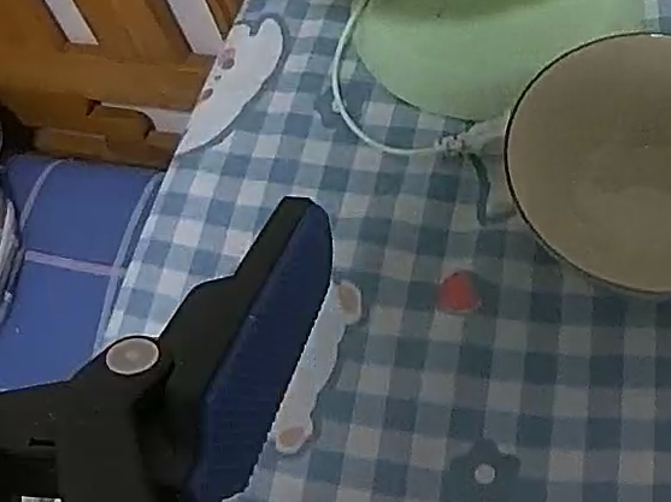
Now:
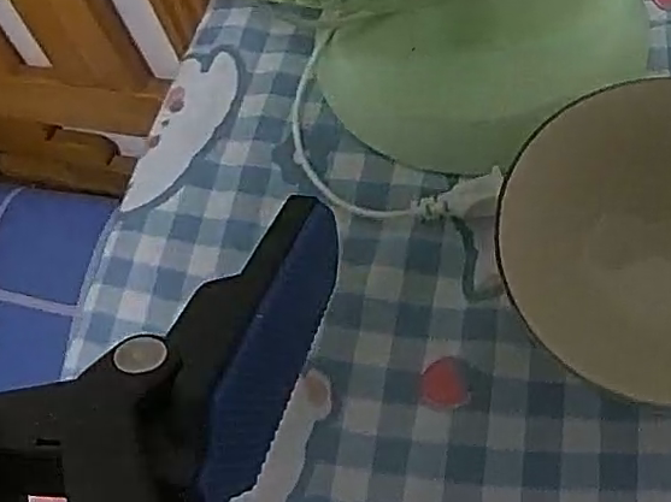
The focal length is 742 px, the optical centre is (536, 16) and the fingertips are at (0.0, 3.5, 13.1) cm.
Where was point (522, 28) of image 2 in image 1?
out of view
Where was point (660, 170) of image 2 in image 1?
[646, 111]
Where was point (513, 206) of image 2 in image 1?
[519, 140]
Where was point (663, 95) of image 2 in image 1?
[650, 49]
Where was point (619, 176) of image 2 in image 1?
[612, 116]
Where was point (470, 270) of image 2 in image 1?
[483, 198]
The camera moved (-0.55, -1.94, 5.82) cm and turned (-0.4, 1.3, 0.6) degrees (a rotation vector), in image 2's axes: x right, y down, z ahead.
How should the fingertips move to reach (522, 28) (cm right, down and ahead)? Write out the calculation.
Match in image 1: out of view, so can't triangulate
Depth by eye ~ 36.6 cm
Right of the camera = (x - centre x) * depth / focal length = (522 - 536) * 36.6 / 742 = -0.7 cm
Down from the camera = (y - centre y) * depth / focal length = (28 - 16) * 36.6 / 742 = 0.6 cm
Offset = (right, down, depth) - fingertips = (-0.7, 0.6, 36.6) - (0.0, 3.5, 13.1) = (-0.7, -2.9, 23.5) cm
If I closed now, would that point be between the fingertips? no
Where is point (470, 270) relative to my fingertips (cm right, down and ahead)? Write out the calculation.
Match in image 1: (483, 198)
Lens distortion: too large to triangulate
Depth by eye ~ 30.1 cm
Right of the camera ~ -2.8 cm
Down from the camera ~ 10.8 cm
Offset = (right, down, depth) - fingertips = (-2.8, 10.8, 30.1) - (0.0, 3.5, 13.1) = (-2.8, 7.3, 17.0) cm
If I closed now, would that point be between the fingertips? no
